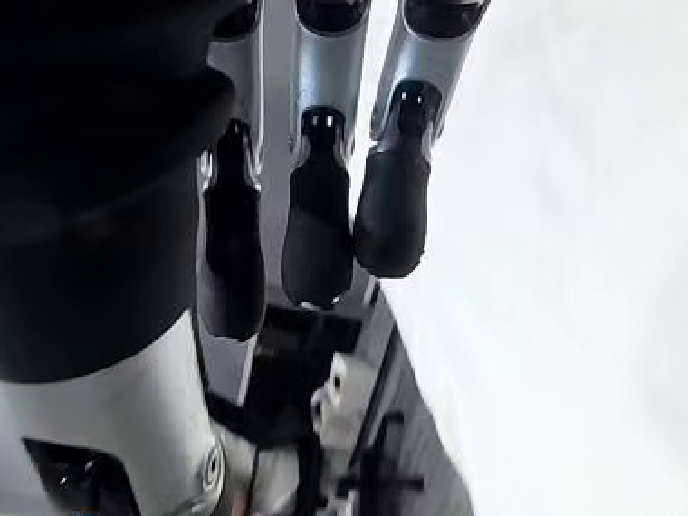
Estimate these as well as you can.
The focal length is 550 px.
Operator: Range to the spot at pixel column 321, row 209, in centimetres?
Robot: Approximately 13.1 centimetres
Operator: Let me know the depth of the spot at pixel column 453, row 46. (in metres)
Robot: Approximately 0.124 metres
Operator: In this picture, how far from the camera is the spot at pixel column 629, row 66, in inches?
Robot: Approximately 12.3 inches
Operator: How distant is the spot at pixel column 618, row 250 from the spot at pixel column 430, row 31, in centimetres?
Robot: Approximately 21.5 centimetres
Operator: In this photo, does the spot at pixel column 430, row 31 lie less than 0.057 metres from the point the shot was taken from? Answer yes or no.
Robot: No
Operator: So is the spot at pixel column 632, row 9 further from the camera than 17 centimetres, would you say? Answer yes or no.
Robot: Yes
